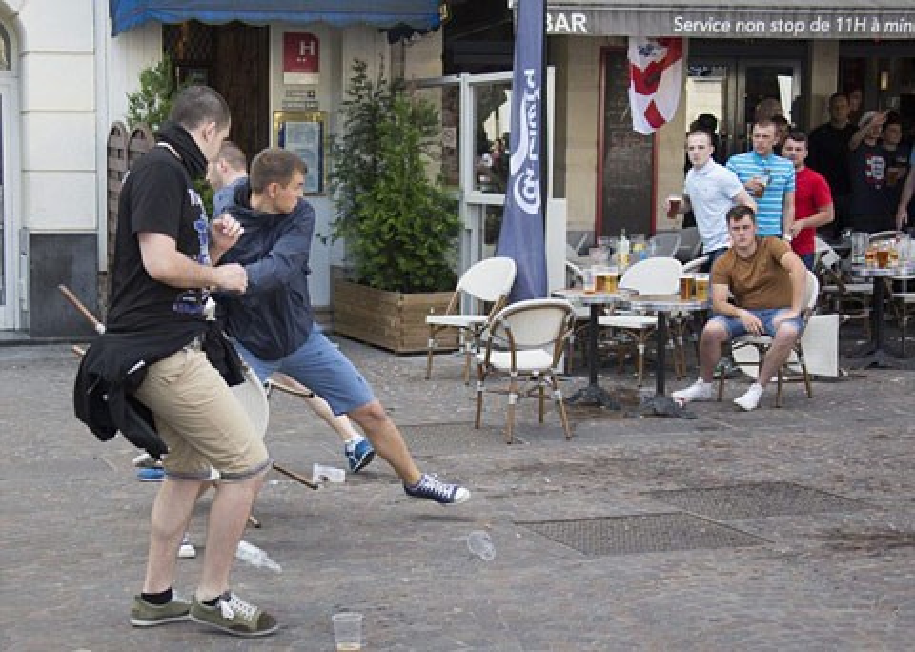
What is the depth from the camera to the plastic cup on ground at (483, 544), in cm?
769.5
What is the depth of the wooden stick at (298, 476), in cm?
839.1
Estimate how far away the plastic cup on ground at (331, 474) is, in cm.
922.7
